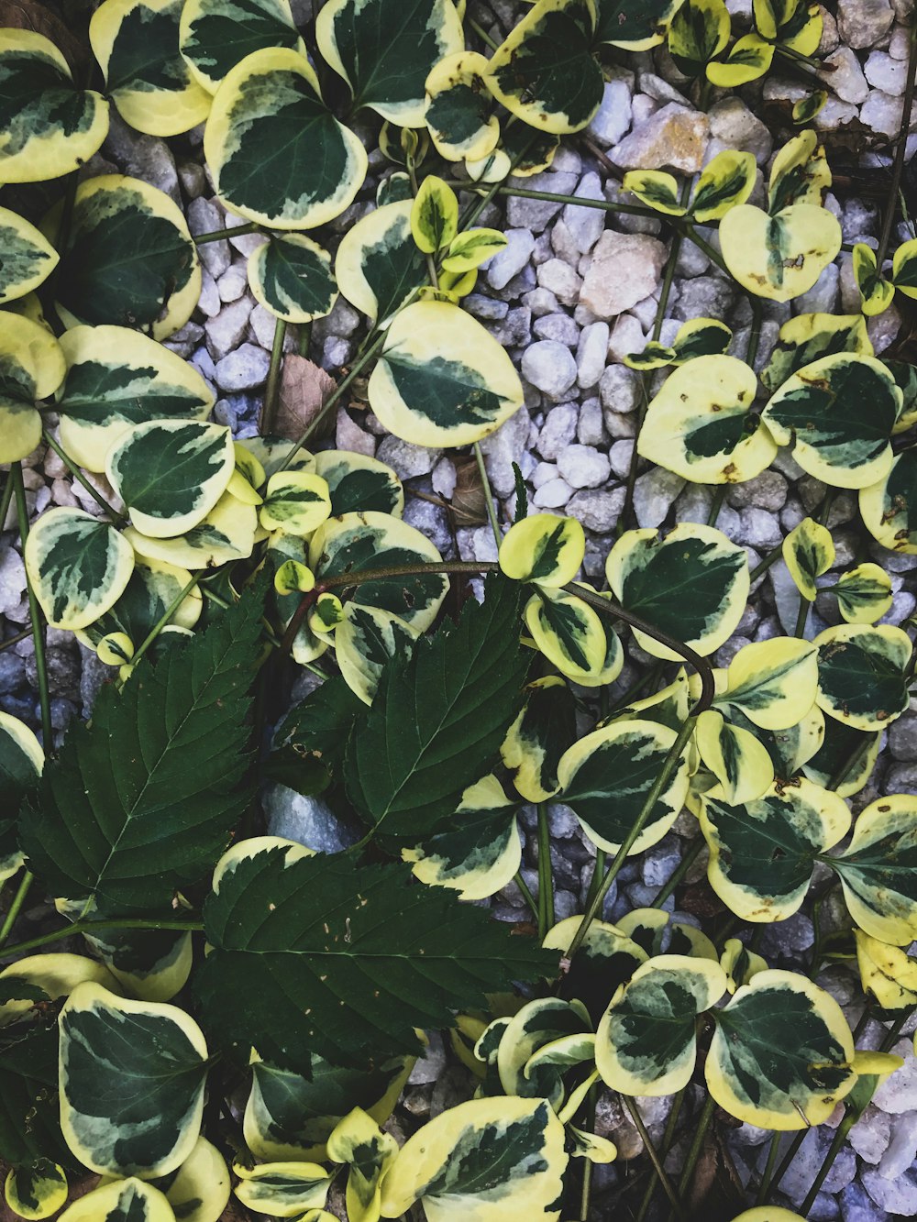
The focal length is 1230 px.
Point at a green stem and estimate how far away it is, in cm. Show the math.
Pixel: (35, 611)
Edges: (15, 462), (49, 753)
Apparent size = √((49 − 15)² + (753 − 462)²) = 293 px
Real size ≈ 8.2 cm
Depth = focal length × real size ÷ apparent size = 1230 × 8.2 ÷ 293 = 34.4 cm
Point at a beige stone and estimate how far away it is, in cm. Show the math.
Pixel: (666, 140)
Edges: (612, 158), (710, 127)
Apparent size = √((710 − 612)² + (158 − 127)²) = 103 px
Real size ≈ 2.9 cm
Depth = focal length × real size ÷ apparent size = 1230 × 2.9 ÷ 103 = 34.6 cm
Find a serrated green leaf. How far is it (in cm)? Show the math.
Pixel: (345, 958)
Edges: (204, 963), (548, 958)
Apparent size = √((548 − 204)² + (963 − 958)²) = 344 px
Real size ≈ 8.4 cm
Depth = focal length × real size ÷ apparent size = 1230 × 8.4 ÷ 344 = 30.0 cm
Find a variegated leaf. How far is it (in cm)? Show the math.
Pixel: (128, 1082)
Edges: (104, 989), (149, 1177)
Apparent size = √((149 − 104)² + (1177 − 989)²) = 193 px
Real size ≈ 4.9 cm
Depth = focal length × real size ÷ apparent size = 1230 × 4.9 ÷ 193 = 31.2 cm
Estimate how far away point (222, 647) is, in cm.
31.4
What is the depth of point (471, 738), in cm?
31.0
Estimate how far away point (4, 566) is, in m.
0.35
